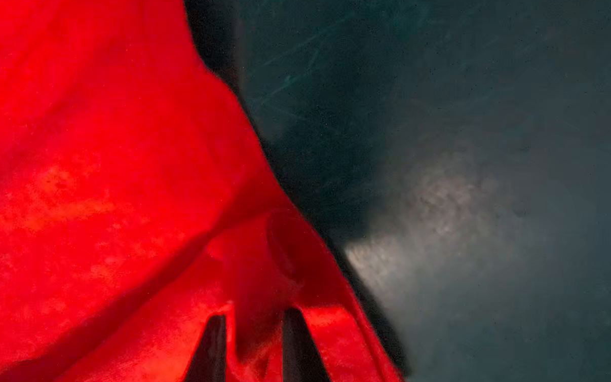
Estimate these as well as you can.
How far is pixel (252, 165) from where the picture was taken? Answer in a sentence.
Answer:
It's about 10.0 cm away.
Between pixel (491, 299) and pixel (434, 46), what's closest to the camera? Answer in a sentence.
Answer:
Pretty sure it's pixel (434, 46).
Figure out whether pixel (37, 288) or pixel (258, 131) is nearer the camera. Answer in a sentence.
Answer:
That would be pixel (258, 131).
